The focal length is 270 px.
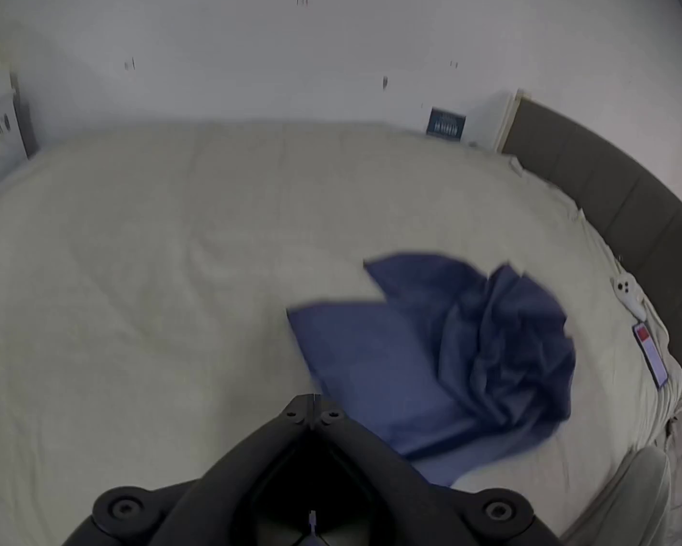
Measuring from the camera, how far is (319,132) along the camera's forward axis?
2.491 feet

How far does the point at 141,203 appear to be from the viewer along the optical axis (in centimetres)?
37.3

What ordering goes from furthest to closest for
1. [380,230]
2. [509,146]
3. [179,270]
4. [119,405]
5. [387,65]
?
[509,146] > [387,65] > [380,230] > [179,270] > [119,405]

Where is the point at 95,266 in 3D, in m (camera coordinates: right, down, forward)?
(-0.328, -0.011, 0.267)

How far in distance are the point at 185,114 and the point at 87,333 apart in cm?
96.8

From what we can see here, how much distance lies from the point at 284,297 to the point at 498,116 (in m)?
1.321

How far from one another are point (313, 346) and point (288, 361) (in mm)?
28

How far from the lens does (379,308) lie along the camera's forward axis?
0.980 feet

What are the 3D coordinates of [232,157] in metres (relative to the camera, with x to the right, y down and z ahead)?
(-0.238, -0.260, 0.541)

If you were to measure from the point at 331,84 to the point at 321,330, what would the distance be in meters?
0.965

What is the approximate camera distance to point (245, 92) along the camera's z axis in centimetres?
82.1

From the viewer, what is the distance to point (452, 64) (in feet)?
2.757

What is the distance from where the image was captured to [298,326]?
26.8cm

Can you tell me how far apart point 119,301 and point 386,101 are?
1.088m

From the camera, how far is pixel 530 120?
83.6 centimetres

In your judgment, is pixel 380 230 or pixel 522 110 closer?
pixel 380 230

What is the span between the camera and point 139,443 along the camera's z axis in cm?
15.7

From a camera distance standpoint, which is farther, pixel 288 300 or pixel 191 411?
pixel 288 300

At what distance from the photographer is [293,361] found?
0.248 metres

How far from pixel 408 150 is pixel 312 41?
0.538 m

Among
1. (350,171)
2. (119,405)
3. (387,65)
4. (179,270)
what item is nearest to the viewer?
(119,405)

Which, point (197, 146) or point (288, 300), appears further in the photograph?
point (197, 146)

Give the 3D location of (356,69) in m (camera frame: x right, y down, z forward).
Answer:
(0.074, -0.754, 0.836)
